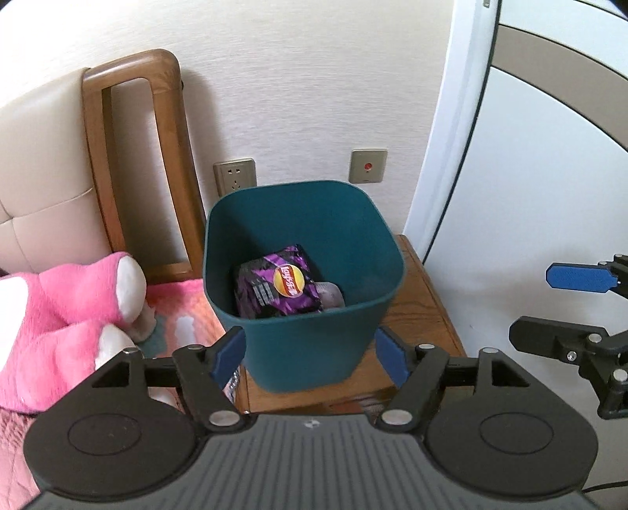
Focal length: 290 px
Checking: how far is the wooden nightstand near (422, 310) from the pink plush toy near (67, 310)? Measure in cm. 72
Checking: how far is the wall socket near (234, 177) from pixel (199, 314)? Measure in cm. 30
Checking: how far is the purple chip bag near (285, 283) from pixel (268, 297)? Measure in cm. 4
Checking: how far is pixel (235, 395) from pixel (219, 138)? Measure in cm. 50
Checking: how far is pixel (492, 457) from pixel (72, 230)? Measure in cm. 67
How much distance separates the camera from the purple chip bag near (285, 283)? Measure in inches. 18
